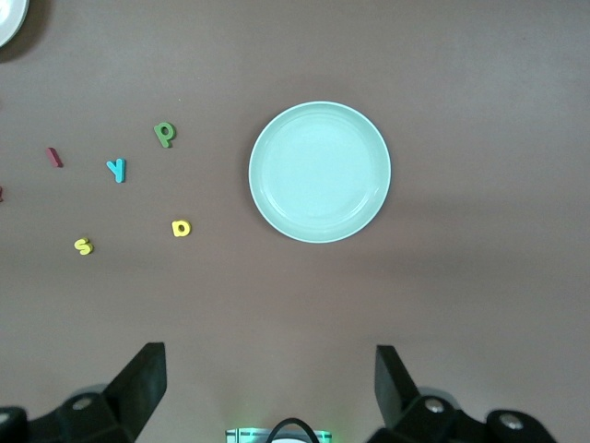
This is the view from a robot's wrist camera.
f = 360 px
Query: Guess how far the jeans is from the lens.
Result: I can't spot any jeans.
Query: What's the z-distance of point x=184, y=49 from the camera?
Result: approx. 0.472 metres
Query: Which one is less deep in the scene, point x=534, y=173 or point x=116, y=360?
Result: point x=534, y=173
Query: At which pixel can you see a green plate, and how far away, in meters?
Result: x=320, y=172, 0.517 metres
